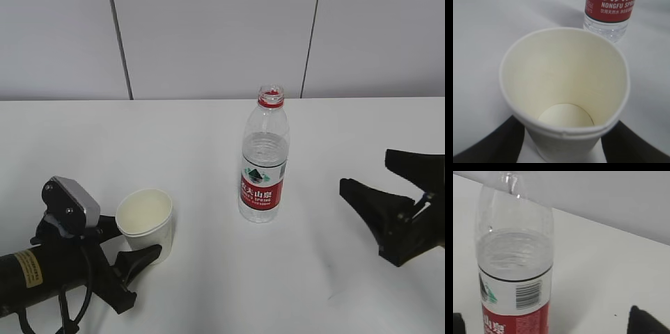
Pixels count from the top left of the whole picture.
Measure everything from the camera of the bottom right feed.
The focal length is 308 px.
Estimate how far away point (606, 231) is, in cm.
55.7
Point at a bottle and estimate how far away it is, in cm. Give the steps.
Location: (513, 271)
Endpoints: (476, 252), (553, 251)
Apparent size = sqrt((553 - 476)^2 + (252 - 251)^2) = 77 px
Physical size: about 5.8 cm
Distance from the camera = focal length * physical size / apparent size = 308 * 5.8 / 77 = 23.2 cm
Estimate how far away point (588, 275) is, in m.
0.447
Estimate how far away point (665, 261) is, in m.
0.487
